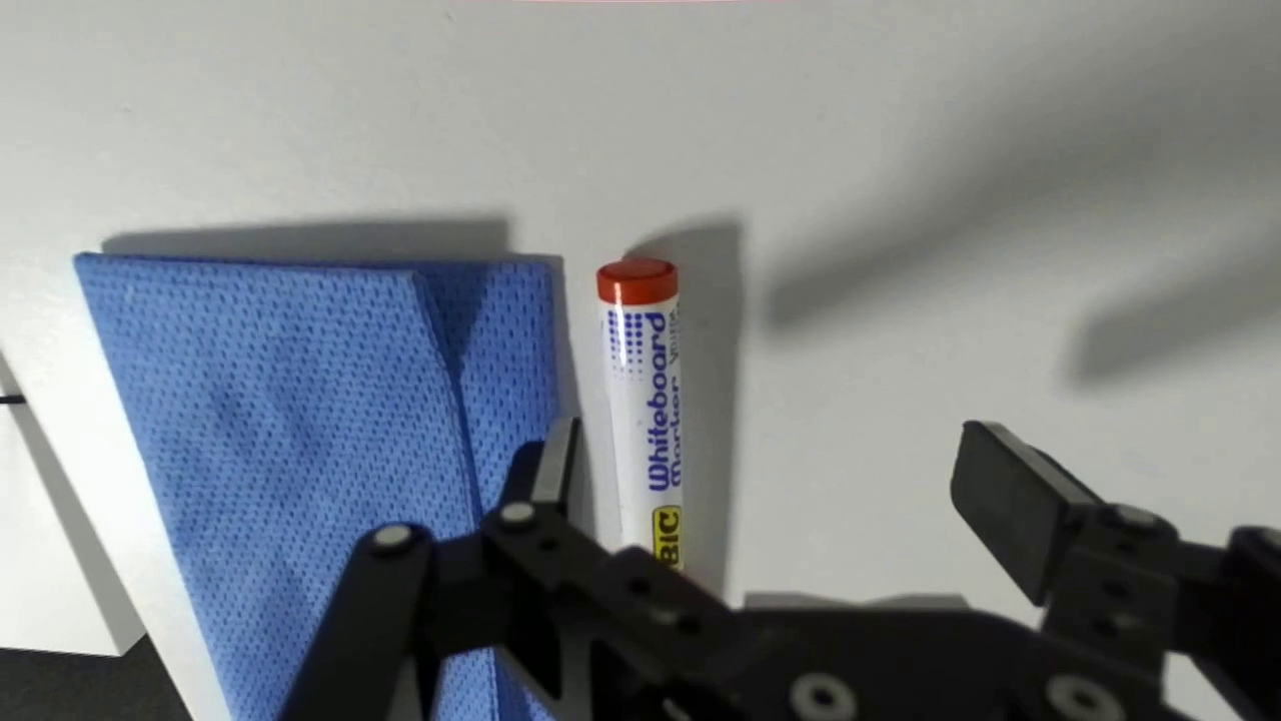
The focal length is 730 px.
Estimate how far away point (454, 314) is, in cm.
19.6
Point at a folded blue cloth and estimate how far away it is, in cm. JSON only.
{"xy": [260, 421], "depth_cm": 21.4}
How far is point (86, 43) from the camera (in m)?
0.185
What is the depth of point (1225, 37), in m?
0.154
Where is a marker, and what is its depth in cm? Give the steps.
Position in the image: (643, 401)
Edges: (610, 414), (680, 412)
Apparent size = √((680 - 610)² + (414 - 412)²) = 70 px
True size ≈ 1.8 cm
Depth = focal length × true size / apparent size = 730 × 1.8 / 70 = 18.8 cm
